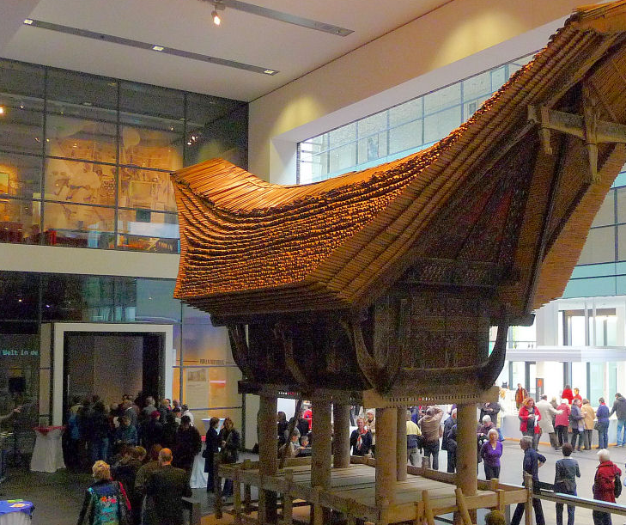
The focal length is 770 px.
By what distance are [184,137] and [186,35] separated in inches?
167

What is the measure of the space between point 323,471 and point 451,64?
7.45 m

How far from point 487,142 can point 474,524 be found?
4499 mm

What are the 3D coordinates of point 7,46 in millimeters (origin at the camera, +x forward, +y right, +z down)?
(16411, -6488, -4571)

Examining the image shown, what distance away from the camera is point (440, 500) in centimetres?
840

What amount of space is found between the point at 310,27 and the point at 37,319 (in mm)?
8644

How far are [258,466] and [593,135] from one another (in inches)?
245

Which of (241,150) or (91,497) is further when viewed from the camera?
(241,150)

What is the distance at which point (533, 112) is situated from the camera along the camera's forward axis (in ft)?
21.2

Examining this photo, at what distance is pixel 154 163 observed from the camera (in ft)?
62.4

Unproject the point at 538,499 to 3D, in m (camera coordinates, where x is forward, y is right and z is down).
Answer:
(10.47, 3.06, 3.22)

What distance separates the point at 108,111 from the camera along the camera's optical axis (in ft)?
60.4

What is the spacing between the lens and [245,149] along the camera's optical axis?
64.8ft

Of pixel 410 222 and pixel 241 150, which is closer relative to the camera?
pixel 410 222

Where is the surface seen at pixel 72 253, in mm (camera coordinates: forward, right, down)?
(16995, -5316, -189)

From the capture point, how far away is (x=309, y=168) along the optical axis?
30.9 meters

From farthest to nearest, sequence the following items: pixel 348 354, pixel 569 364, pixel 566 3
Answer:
1. pixel 569 364
2. pixel 566 3
3. pixel 348 354

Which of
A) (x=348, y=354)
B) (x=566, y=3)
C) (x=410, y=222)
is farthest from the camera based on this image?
(x=566, y=3)

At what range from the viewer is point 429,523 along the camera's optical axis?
26.4 ft

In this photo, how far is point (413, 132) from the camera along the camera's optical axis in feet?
87.4

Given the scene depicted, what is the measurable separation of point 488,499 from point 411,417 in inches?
421

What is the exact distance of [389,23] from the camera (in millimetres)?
14404

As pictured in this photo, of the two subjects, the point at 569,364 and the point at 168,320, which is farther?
the point at 569,364
